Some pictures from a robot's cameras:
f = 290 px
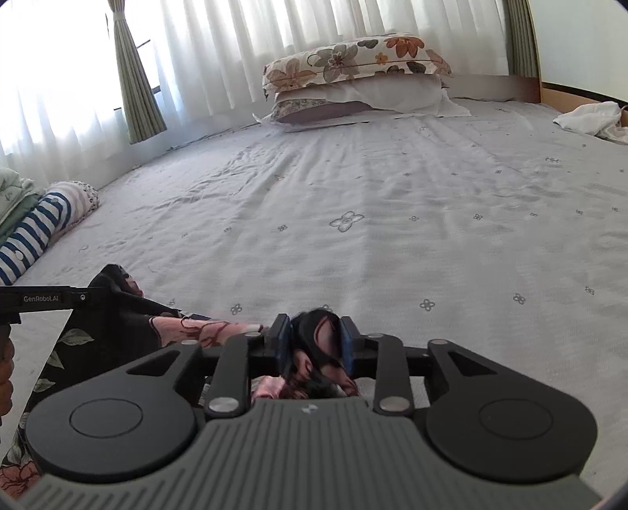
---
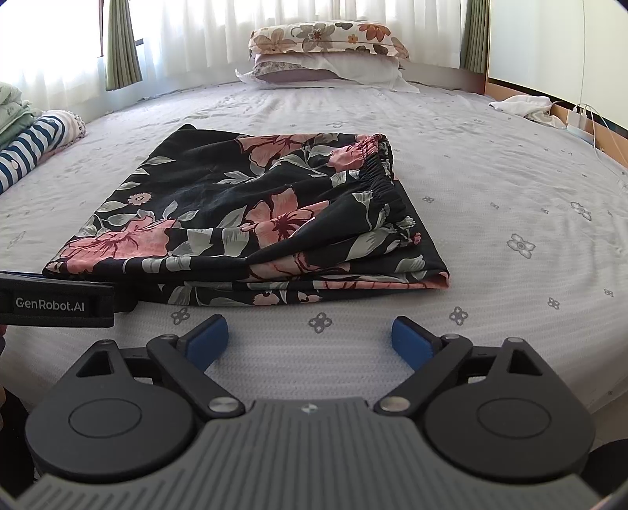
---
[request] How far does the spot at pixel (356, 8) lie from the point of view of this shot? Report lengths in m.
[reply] 1.234 metres
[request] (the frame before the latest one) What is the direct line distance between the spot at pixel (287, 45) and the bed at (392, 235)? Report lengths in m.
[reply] 1.411 metres
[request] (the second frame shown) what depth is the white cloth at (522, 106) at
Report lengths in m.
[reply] 0.810 metres
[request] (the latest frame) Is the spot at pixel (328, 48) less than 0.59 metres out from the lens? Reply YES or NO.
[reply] NO
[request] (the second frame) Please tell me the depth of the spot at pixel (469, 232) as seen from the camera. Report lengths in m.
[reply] 0.227 metres
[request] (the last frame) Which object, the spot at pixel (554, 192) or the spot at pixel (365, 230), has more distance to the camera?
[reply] The spot at pixel (554, 192)
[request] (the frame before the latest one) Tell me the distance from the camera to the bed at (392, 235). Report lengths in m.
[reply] 0.317 metres
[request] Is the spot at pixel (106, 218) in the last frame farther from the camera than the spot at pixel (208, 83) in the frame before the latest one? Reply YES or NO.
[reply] NO
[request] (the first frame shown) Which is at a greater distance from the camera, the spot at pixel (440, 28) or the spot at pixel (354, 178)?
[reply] The spot at pixel (440, 28)
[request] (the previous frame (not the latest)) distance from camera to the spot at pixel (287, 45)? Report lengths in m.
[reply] 1.245 metres
